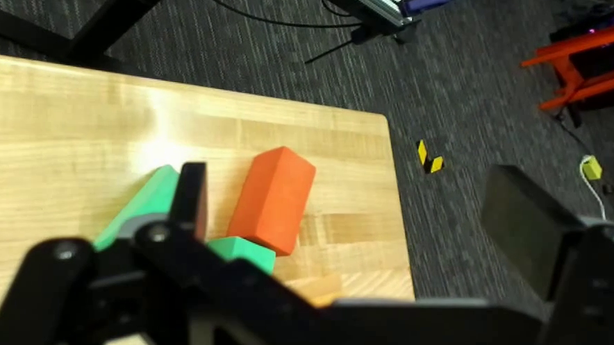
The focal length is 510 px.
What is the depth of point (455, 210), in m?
2.321
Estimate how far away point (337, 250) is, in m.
0.448
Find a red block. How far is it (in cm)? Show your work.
Position in the image: (267, 216)
Edges: (242, 187), (303, 208)
Span in the image = √((303 − 242)² + (208 − 187)²) = 65 px
Actual span ≈ 4.9 cm
Depth = focal length × actual span ÷ span in the image = 510 × 4.9 ÷ 65 = 38.4 cm
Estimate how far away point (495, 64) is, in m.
2.831
